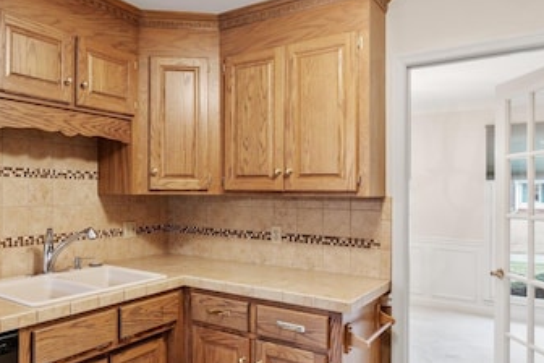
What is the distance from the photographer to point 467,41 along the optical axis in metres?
2.62

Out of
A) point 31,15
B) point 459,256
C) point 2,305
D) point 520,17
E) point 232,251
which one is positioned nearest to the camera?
point 2,305

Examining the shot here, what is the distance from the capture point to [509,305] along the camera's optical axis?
303cm

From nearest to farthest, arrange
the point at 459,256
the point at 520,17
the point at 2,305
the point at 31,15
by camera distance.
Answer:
the point at 2,305 < the point at 31,15 < the point at 520,17 < the point at 459,256

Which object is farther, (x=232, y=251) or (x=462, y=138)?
(x=462, y=138)

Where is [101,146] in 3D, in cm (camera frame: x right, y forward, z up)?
(-108, 285, 22)

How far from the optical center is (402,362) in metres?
2.73

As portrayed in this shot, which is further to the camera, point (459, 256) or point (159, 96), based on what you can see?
point (459, 256)

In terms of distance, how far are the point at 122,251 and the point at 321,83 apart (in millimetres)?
1626

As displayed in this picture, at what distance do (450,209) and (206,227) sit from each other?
150 inches

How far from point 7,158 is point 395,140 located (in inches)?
81.1

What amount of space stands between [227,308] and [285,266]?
70 centimetres

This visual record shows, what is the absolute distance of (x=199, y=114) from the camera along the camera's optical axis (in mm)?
2866

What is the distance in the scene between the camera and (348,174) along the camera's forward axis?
254 cm

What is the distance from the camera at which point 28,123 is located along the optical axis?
6.72 feet

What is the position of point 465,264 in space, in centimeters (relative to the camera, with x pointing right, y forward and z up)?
(213, 604, -96)

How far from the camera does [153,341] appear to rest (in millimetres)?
2343

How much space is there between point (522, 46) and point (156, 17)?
1.87m

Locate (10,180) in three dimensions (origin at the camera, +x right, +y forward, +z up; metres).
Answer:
(-1.37, 2.29, 0.00)

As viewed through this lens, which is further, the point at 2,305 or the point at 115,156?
the point at 115,156

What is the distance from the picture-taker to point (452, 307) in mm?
6059

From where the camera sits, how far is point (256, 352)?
232 cm

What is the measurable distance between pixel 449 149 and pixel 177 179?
434 centimetres
